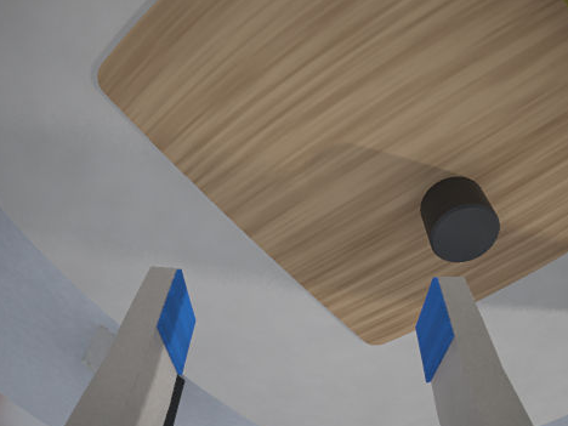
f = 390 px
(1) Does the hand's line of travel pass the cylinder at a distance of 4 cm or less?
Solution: Nope
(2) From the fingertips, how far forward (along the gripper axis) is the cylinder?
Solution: 7.6 cm
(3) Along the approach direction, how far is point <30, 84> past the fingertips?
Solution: 11.3 cm
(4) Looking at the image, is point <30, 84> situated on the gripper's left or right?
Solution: Left
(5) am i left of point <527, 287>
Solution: Yep
